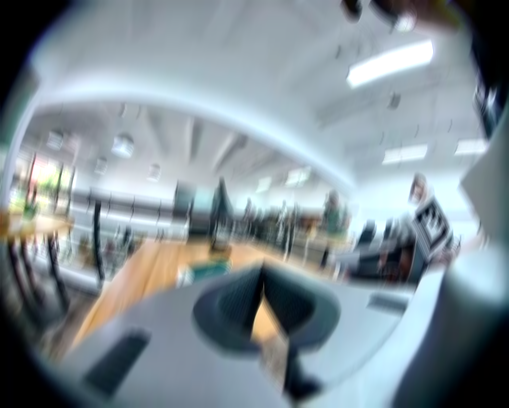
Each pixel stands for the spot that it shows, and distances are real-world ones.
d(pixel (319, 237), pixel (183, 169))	6.54 m
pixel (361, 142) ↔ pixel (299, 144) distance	2.67 m
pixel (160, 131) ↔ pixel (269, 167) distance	4.83 m
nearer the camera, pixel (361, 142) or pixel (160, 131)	pixel (361, 142)
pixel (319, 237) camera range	2.14 m
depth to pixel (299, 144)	2.10 m
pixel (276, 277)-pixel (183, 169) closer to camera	pixel (276, 277)
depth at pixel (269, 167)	5.67 m
